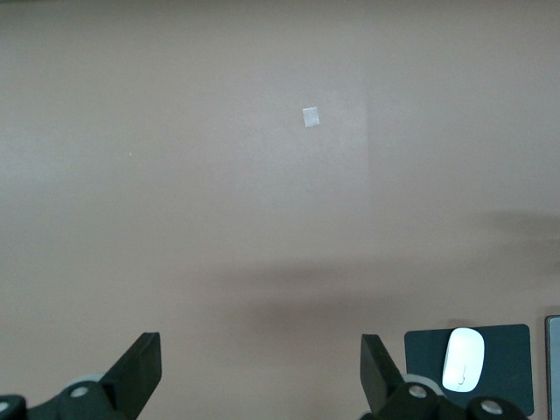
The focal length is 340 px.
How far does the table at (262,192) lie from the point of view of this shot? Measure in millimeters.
Roughly 581 mm.
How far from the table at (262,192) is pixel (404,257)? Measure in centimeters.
Roughly 26.4 cm.
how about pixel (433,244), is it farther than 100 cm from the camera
No.
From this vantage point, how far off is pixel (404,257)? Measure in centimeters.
Roughly 57.1 cm.
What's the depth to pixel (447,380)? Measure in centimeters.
Roughly 56.2 cm.
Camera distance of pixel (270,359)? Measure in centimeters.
Roughly 60.4 cm.
